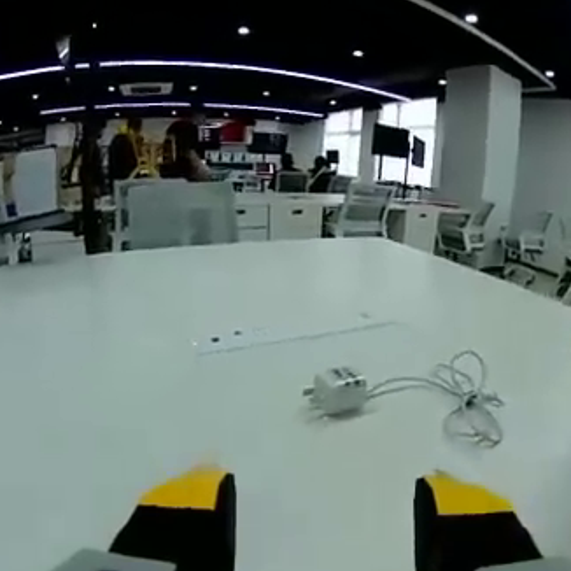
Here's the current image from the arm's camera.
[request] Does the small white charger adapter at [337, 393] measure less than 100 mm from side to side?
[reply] yes
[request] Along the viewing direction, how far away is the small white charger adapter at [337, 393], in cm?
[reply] The camera is 31.8 cm from the small white charger adapter at [337, 393].
